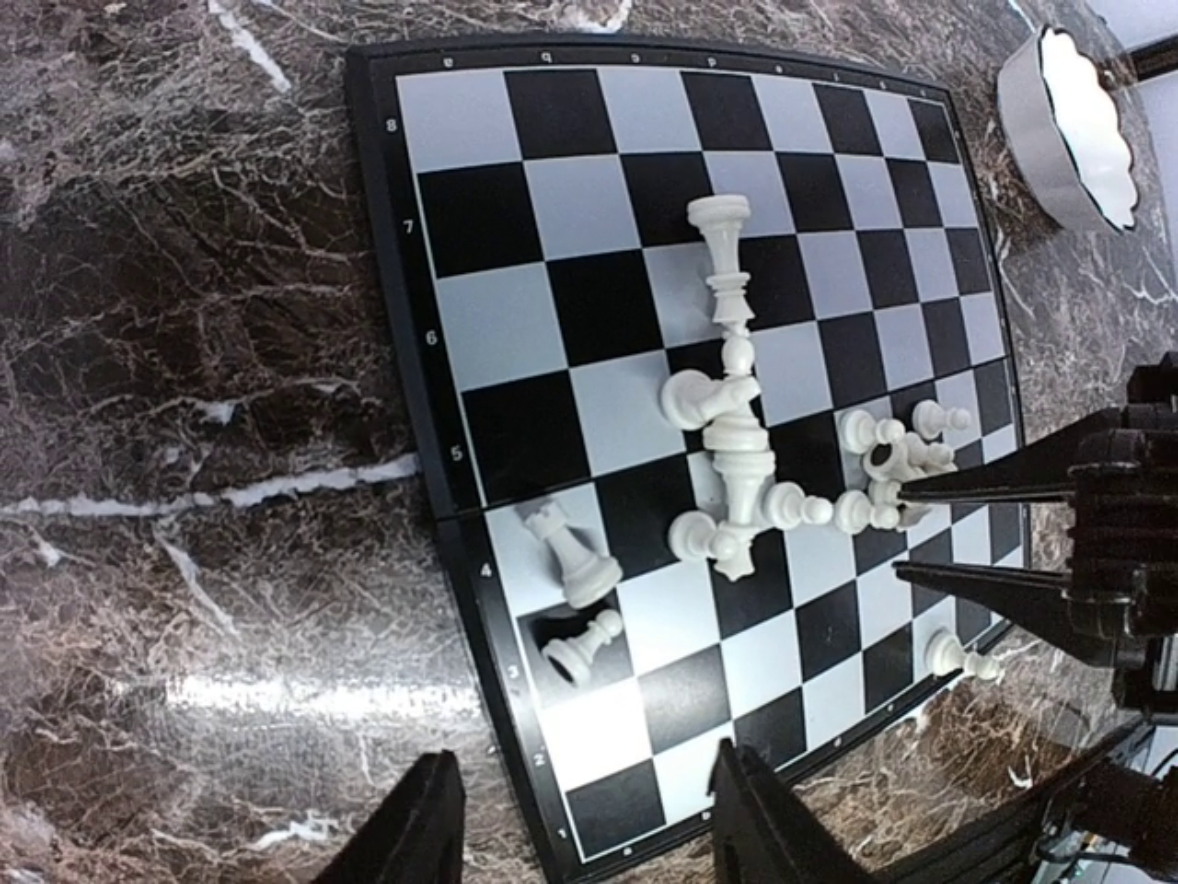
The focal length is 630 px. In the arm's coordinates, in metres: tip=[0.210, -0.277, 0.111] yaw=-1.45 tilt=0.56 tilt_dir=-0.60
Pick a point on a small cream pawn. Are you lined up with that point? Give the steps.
Small cream pawn: at (860, 431)
Spot straight below the gripper: (471, 635)
Gap right in the picture ≈ 0.135 m
Gap up in the picture ≈ 0.055 m
Picture right, in the arm's axes = (cos(yaw), sin(yaw)) = (cos(-1.45), sin(-1.45)) = (0.121, -0.993)
Picture up, in the arm's axes = (-sin(yaw), cos(yaw)) = (0.993, 0.121)
Move = gap right × picture right + gap up × picture up = 0.135 × (0.121, -0.993) + 0.055 × (0.993, 0.121) = (0.071, -0.127) m
Target = tip + move = (0.210, -0.277) + (0.071, -0.127) = (0.281, -0.404) m
Length of the move = √(0.071² + (-0.127)²) = 0.145 m
Lined up (within 0.02 m)? 0.145 ≥ 0.02, so no
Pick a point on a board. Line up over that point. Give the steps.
Board: at (538, 164)
Spot straight below the gripper: (471, 635)
Gap right in the picture ≈ 0.020 m
Gap up in the picture ≈ 0.136 m
Picture right, in the arm's axes = (cos(yaw), sin(yaw)) = (cos(-1.45), sin(-1.45)) = (0.121, -0.993)
Picture up, in the arm's axes = (-sin(yaw), cos(yaw)) = (0.993, 0.121)
Move = gap right × picture right + gap up × picture up = 0.020 × (0.121, -0.993) + 0.136 × (0.993, 0.121) = (0.137, -0.003) m
Target = tip + move = (0.210, -0.277) + (0.137, -0.003) = (0.347, -0.280) m
Length of the move = √(0.137² + (-0.003)²) = 0.137 m
Already lined up (within 0.02 m)? 0.137 ≥ 0.02, so no
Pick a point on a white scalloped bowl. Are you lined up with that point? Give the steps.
White scalloped bowl: at (1061, 120)
Spot straight below the gripper: (471, 635)
Gap right in the picture ≈ 0.307 m
Gap up in the picture ≈ 0.226 m
Picture right, in the arm's axes = (cos(yaw), sin(yaw)) = (cos(-1.45), sin(-1.45)) = (0.121, -0.993)
Picture up, in the arm's axes = (-sin(yaw), cos(yaw)) = (0.993, 0.121)
Move = gap right × picture right + gap up × picture up = 0.307 × (0.121, -0.993) + 0.226 × (0.993, 0.121) = (0.262, -0.278) m
Target = tip + move = (0.210, -0.277) + (0.262, -0.278) = (0.472, -0.555) m
Length of the move = √(0.262² + (-0.278)²) = 0.382 m
Lined up (within 0.02 m)? 0.382 ≥ 0.02, so no
